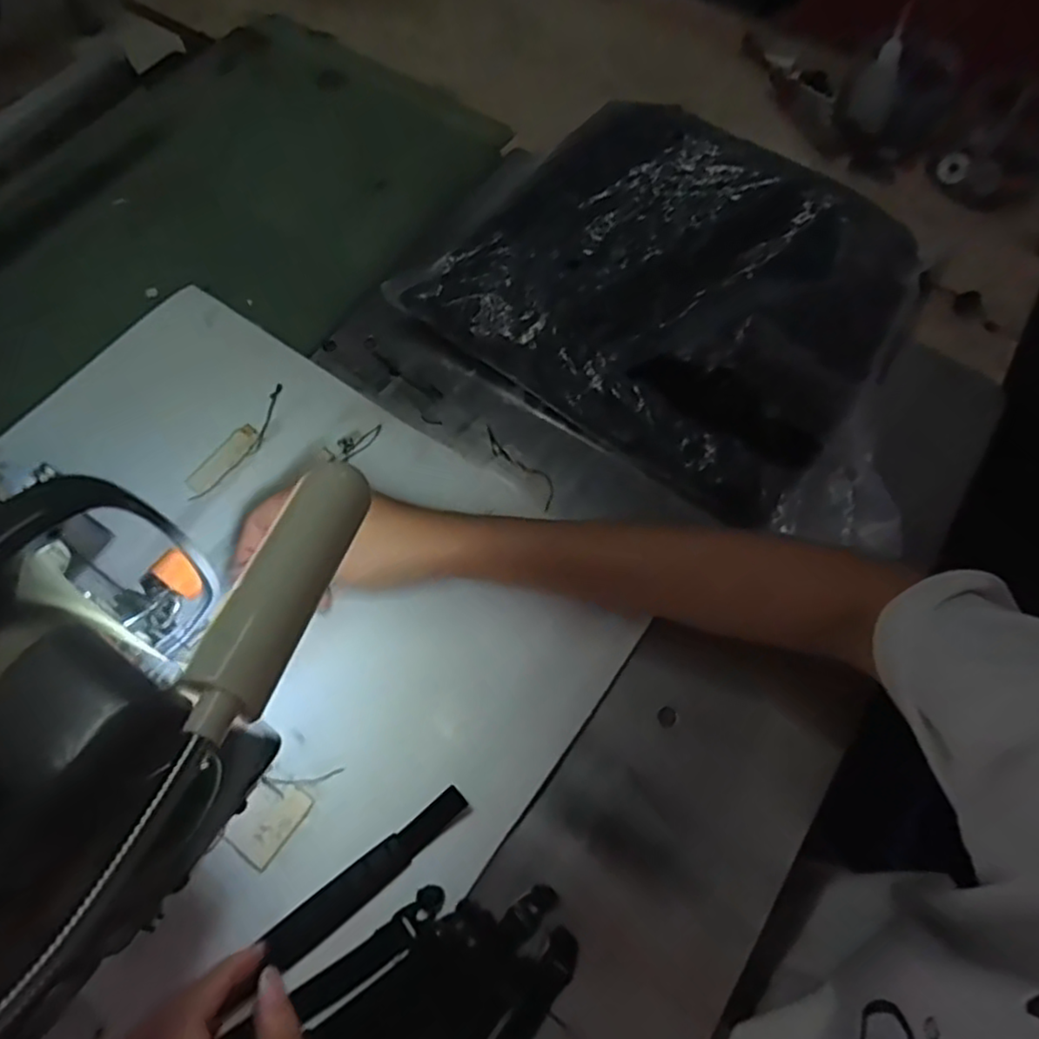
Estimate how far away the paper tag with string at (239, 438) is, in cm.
44.6
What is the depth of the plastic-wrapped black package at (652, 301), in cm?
47.3
